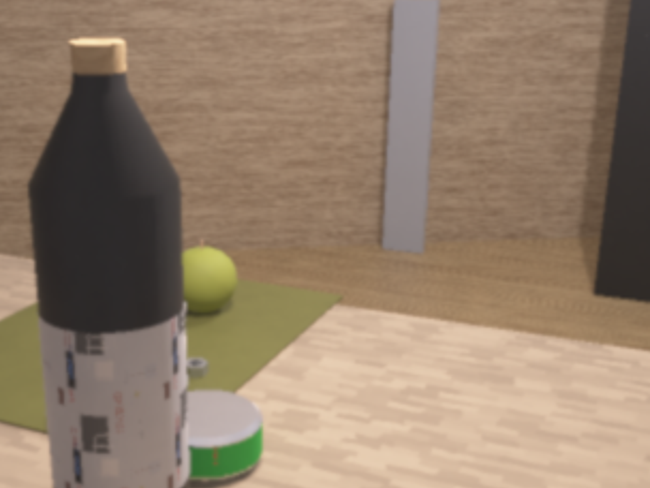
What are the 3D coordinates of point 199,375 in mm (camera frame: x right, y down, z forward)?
(-111, 117, 821)

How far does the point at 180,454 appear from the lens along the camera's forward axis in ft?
1.88

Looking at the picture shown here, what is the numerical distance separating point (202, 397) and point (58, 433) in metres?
0.17

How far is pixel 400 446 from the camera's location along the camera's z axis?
0.72m

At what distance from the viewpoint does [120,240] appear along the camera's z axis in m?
0.51

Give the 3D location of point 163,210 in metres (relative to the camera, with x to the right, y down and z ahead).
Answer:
(-0.090, -0.018, 0.519)

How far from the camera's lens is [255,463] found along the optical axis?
0.67 m

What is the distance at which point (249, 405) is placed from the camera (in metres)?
0.69

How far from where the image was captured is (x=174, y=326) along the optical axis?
0.55 meters

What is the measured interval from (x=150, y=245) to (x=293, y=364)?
0.37m

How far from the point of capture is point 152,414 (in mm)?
544

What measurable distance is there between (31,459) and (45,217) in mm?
257

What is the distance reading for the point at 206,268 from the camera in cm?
94.3
